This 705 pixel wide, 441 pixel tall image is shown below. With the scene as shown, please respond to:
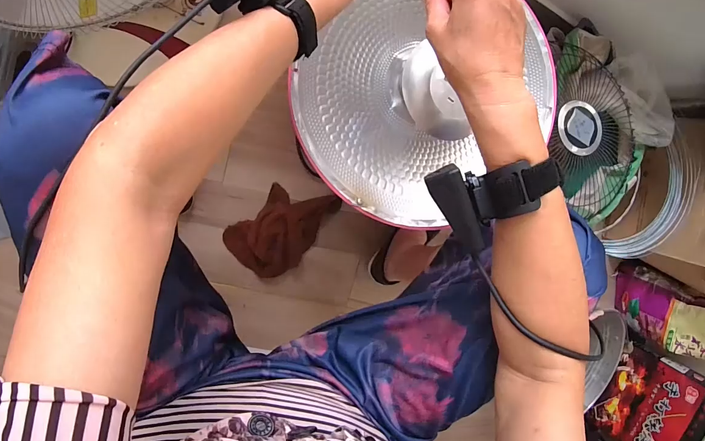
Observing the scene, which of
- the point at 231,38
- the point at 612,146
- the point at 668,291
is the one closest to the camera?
the point at 231,38

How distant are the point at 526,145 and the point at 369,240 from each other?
0.540m

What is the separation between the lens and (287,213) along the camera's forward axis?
656mm

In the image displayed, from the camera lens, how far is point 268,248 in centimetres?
66.6

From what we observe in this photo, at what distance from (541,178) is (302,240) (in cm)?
50.7

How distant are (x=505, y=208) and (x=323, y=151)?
234mm

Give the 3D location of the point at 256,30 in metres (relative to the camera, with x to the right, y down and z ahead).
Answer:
(-0.064, -0.131, 0.230)

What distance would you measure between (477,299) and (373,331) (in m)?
0.134

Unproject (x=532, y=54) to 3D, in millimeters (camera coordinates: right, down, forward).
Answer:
(244, -218, 425)

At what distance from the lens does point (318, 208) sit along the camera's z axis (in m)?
0.716

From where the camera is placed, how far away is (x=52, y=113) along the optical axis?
0.531 ft

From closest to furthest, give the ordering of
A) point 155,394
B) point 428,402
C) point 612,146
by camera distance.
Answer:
point 155,394 < point 428,402 < point 612,146

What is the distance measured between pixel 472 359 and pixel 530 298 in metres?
0.112

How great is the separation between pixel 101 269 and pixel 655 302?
50.58 inches

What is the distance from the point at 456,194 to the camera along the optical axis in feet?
0.919

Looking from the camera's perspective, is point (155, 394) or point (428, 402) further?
point (428, 402)

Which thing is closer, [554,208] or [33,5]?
[554,208]

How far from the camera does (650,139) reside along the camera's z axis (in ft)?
1.929

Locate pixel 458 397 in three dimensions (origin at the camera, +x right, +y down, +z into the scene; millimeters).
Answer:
(111, 179, 344)

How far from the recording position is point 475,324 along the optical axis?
348mm

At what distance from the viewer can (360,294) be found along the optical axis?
77.1cm

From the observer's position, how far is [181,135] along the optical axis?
184 millimetres

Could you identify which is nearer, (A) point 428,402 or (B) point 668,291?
(A) point 428,402
